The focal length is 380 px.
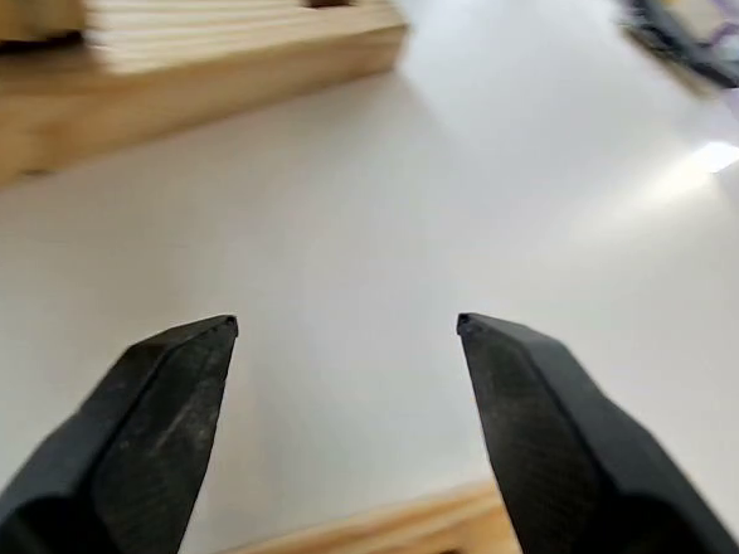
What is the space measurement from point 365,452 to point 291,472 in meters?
0.023

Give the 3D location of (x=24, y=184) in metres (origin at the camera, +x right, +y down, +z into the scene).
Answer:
(-0.110, -0.029, 0.121)

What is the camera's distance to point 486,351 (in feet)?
0.278

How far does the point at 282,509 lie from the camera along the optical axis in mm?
98

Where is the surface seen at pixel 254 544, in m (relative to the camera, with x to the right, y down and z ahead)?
(-0.029, 0.067, 0.091)

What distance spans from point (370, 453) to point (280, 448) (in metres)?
0.027

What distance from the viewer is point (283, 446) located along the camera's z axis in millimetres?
106

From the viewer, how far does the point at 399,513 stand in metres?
0.108

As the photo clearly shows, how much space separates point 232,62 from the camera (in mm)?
140

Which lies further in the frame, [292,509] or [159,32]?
[159,32]

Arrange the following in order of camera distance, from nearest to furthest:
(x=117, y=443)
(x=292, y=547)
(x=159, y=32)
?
(x=117, y=443)
(x=292, y=547)
(x=159, y=32)

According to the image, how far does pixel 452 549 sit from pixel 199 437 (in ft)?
0.257

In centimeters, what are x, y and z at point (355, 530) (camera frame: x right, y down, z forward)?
(-0.4, 7.0, 10.2)

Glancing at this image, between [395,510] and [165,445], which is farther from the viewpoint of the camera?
[395,510]

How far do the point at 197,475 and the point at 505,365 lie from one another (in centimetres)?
6.6

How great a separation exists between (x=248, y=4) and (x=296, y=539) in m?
0.182

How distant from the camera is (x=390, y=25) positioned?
18.3cm

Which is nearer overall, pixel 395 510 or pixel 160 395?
pixel 160 395

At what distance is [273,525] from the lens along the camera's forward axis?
9.6cm

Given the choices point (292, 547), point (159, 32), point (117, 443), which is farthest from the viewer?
point (159, 32)

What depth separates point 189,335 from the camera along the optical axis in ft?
0.246

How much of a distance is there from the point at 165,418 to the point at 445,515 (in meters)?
0.087

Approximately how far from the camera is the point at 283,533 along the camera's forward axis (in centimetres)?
9.6
